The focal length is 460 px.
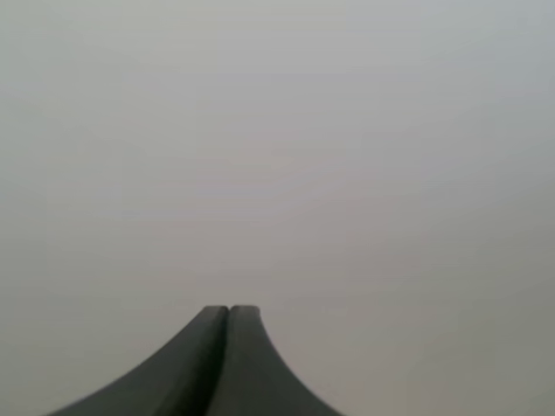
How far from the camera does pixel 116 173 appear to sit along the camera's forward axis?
41.2 cm

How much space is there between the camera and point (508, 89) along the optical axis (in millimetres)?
379

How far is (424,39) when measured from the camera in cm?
37.2

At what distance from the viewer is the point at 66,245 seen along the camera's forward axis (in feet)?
1.412

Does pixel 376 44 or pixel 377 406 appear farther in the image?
pixel 377 406

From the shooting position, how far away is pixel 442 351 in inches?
17.34

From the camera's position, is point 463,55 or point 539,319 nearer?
point 463,55

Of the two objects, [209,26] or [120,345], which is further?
[120,345]

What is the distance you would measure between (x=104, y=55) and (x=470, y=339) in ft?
1.395

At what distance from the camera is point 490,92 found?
38.0 centimetres

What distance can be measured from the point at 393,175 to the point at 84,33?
291 millimetres

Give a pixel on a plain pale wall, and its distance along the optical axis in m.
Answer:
(271,108), 0.390 m

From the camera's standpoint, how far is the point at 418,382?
449 mm

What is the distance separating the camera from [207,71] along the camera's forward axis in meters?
0.386

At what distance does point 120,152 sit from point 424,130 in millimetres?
267

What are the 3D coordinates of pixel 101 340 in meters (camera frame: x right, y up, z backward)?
(-0.176, -0.133, -0.451)

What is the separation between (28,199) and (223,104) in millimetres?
204

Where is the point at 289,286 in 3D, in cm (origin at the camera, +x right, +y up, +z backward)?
(1.1, -7.5, -43.0)
